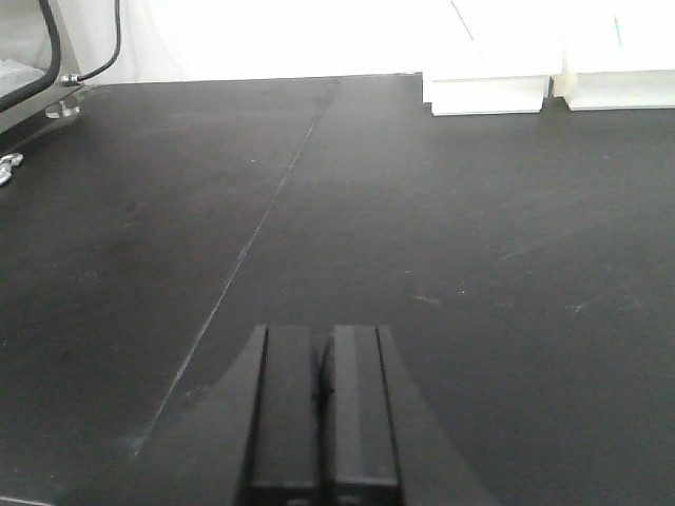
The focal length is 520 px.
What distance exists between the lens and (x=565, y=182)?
1.557 feet

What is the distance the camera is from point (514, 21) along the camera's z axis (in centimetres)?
76.1

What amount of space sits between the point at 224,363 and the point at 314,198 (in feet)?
0.715

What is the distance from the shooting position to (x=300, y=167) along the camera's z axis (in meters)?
0.572

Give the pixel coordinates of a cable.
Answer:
(118, 32)

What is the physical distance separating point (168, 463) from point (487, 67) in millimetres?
607

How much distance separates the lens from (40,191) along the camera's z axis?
585 millimetres

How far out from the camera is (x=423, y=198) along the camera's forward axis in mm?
477

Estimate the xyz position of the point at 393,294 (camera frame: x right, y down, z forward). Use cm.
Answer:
(4.8, 4.5, 36.2)

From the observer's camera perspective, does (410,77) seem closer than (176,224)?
No

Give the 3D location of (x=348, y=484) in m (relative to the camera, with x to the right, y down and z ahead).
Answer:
(0.003, 0.034, 0.070)

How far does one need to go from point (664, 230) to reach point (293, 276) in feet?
0.922

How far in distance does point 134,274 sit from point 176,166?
0.223 m

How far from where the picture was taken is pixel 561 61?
614 millimetres

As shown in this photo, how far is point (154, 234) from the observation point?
473 mm

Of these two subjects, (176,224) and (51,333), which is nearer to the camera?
(51,333)

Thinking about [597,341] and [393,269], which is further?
[393,269]

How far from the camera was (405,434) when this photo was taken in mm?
79
